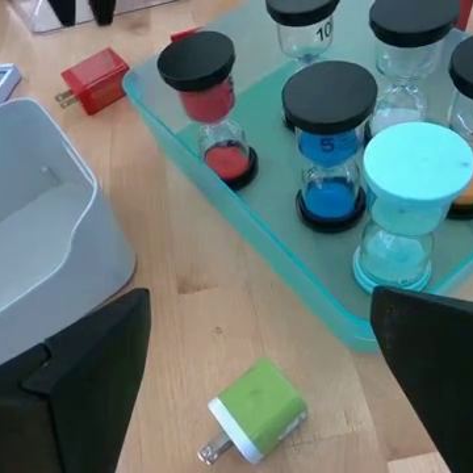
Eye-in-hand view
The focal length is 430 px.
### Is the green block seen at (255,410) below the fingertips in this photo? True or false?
True.

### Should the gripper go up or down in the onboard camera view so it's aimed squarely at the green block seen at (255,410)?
Shift down.

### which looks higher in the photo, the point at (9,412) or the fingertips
In the photo, the fingertips appear higher than the point at (9,412).

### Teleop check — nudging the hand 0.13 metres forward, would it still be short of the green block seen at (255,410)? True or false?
False

